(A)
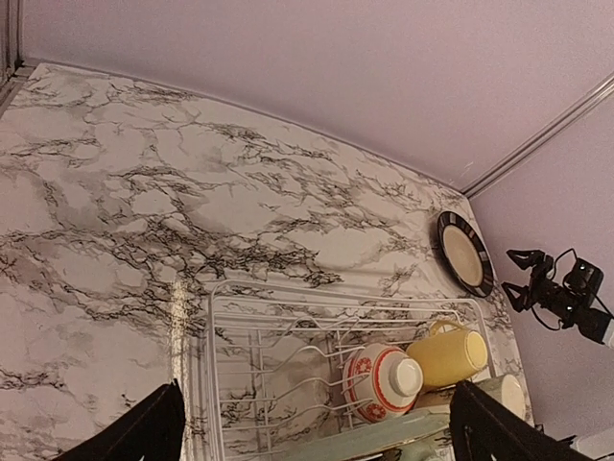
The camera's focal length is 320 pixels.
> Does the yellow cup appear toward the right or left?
right
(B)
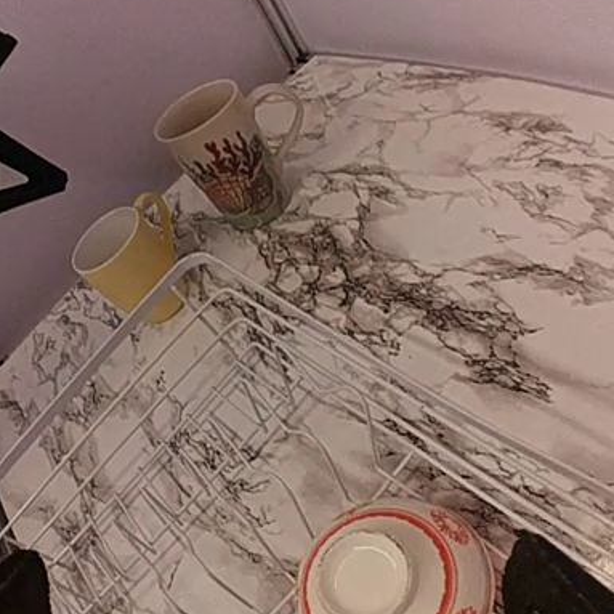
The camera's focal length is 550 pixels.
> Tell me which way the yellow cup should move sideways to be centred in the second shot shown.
right
